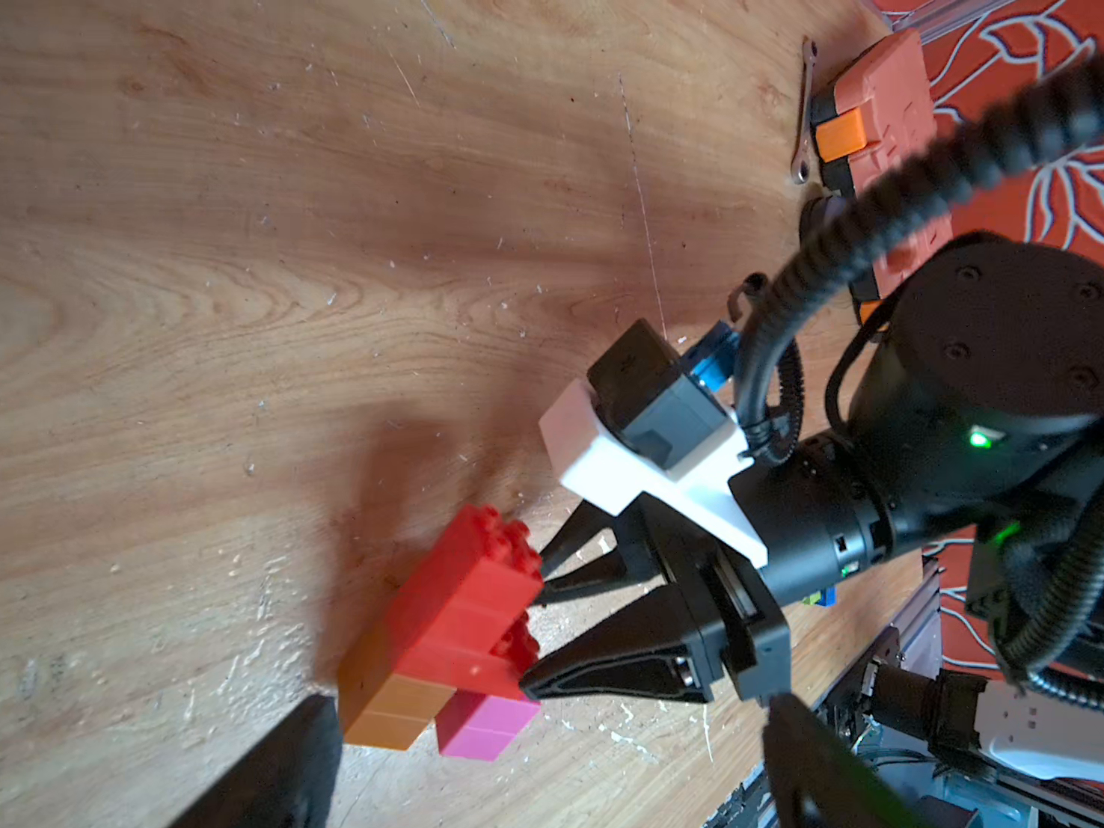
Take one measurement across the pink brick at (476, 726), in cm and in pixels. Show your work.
True size ≈ 4.0 cm
Edges: (435, 722), (521, 731)
Size in the image = √((521 − 435)² + (731 − 722)²) = 86 px
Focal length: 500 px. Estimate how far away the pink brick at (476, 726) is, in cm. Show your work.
Distance = focal length × true size ÷ size in the image = 500 × 4.0 ÷ 86 = 23.3 cm
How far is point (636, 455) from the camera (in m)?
0.159
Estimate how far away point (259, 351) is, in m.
0.202
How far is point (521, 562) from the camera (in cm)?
20.0
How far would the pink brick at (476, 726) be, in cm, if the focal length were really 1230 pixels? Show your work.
Distance = focal length × true size ÷ size in the image = 1230 × 4.0 ÷ 86 = 57.2 cm
